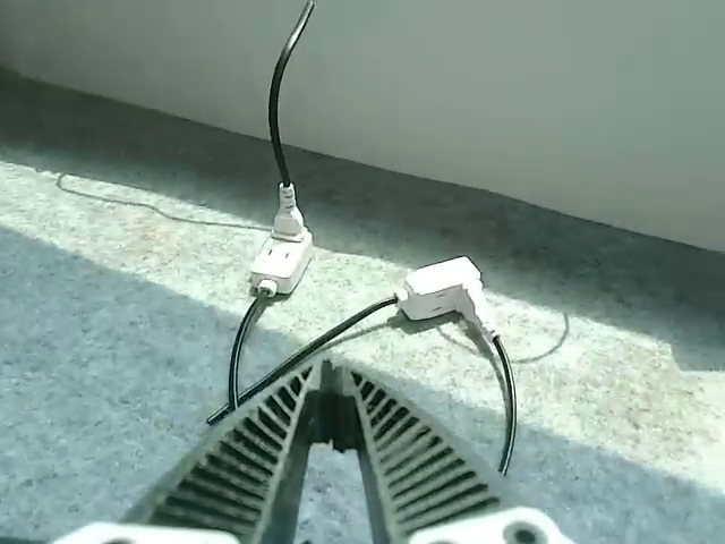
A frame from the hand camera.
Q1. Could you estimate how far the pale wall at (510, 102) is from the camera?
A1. around 0.384 meters

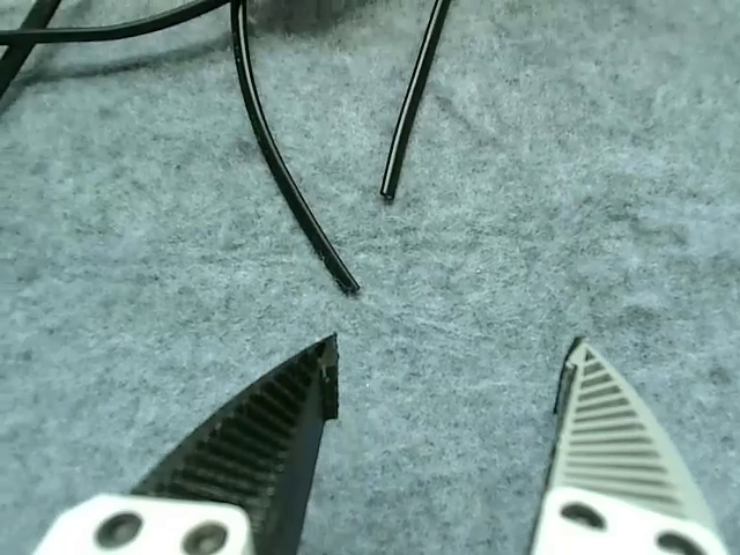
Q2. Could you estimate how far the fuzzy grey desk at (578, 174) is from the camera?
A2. around 0.163 meters

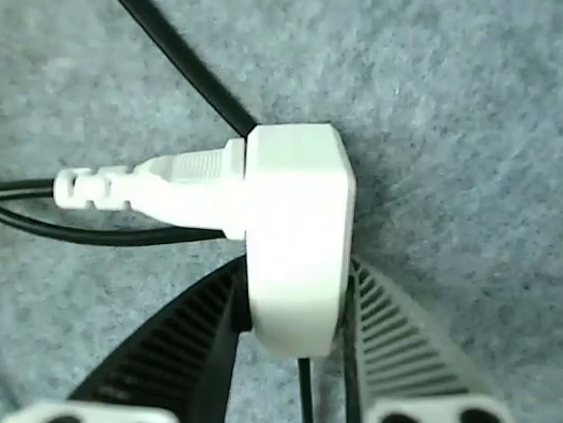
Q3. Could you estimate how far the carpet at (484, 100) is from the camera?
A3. around 0.101 meters

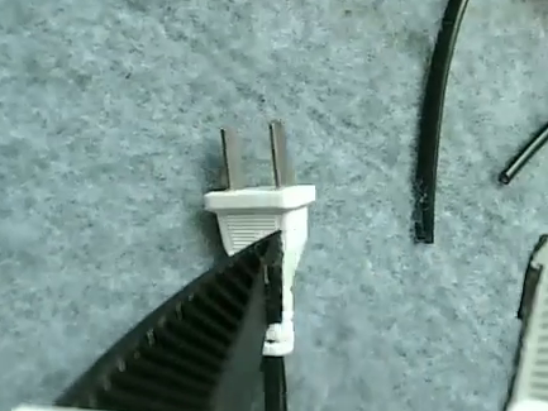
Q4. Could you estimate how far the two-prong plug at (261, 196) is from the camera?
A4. around 0.129 meters

